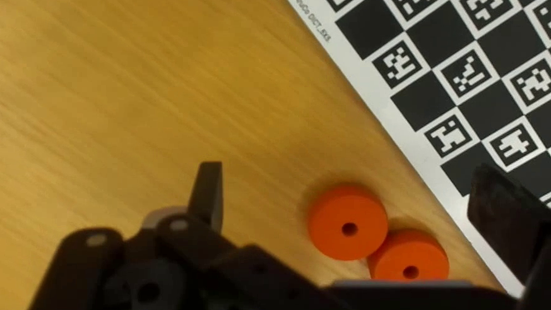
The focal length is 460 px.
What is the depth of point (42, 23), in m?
0.195
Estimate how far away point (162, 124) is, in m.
0.208
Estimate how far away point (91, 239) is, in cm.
10.6
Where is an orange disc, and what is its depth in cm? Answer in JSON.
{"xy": [347, 225], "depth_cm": 21.9}
